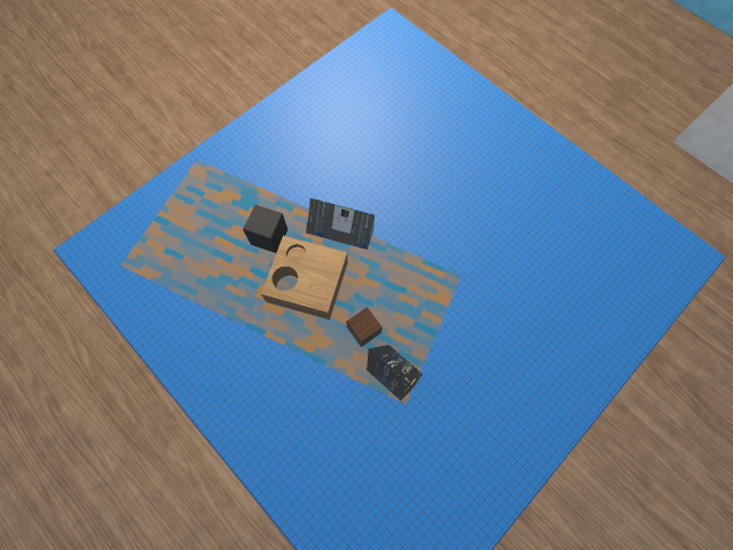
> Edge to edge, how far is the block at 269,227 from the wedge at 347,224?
~0.03 meters
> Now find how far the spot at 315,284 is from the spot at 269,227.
~0.12 meters
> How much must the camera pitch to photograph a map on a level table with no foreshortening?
~20 degrees
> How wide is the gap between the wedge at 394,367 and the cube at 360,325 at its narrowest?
~0.02 meters
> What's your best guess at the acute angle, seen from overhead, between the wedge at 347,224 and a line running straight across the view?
~16 degrees
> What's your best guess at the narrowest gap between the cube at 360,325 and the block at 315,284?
~0.03 meters
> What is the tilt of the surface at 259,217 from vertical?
~90 degrees
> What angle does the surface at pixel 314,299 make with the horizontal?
~0 degrees
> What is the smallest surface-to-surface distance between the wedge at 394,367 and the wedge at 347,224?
~0.17 meters
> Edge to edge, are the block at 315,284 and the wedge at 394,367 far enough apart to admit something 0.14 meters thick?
no
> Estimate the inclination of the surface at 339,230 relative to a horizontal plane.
~55 degrees
